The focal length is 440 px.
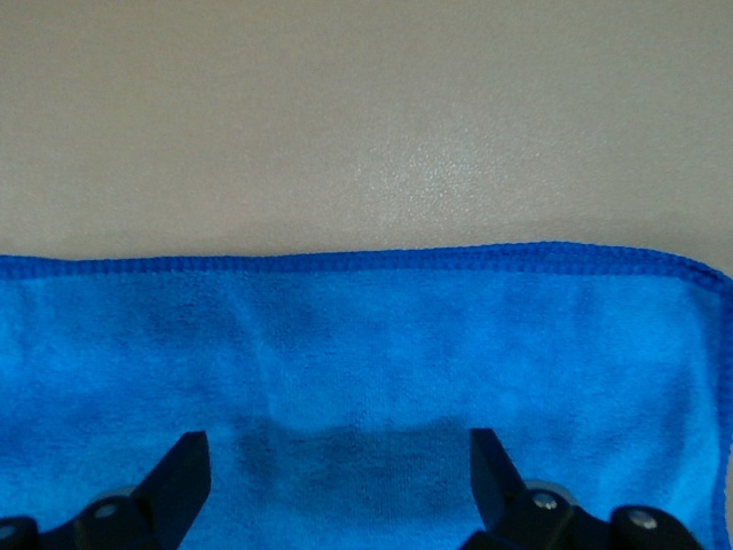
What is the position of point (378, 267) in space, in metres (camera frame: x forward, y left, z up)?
(0.155, -0.003, 0.003)

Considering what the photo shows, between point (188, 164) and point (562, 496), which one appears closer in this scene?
point (562, 496)

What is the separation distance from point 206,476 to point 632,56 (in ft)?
0.666

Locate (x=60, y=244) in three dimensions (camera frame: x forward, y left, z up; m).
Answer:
(0.154, 0.109, 0.011)

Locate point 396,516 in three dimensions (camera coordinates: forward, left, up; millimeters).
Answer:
(160, -10, -87)

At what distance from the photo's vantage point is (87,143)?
151 millimetres

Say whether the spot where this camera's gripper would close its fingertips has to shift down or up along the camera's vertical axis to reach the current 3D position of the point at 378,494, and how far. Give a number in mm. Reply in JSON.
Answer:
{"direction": "down", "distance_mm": 19}

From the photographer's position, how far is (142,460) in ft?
0.523

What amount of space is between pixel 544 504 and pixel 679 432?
93 mm

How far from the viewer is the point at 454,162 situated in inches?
6.06

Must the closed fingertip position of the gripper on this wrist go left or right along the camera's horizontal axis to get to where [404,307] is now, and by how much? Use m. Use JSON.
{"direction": "right", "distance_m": 0.023}

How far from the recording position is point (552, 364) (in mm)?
159

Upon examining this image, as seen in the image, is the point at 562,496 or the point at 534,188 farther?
the point at 534,188

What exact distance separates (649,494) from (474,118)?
0.150 metres

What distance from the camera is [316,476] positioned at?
16.0cm

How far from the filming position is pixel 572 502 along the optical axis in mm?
104

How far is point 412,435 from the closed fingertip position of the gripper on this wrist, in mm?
27

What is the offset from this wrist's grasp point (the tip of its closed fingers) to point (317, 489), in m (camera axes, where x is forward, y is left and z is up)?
(-0.004, 0.008, -0.018)

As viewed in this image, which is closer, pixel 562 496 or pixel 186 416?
pixel 562 496

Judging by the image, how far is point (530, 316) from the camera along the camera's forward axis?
157 mm

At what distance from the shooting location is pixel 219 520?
0.160 meters

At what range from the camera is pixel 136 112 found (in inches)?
5.94

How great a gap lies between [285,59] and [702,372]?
0.185 m

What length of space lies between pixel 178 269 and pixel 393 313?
7.7 centimetres

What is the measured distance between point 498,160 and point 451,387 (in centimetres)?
8.2
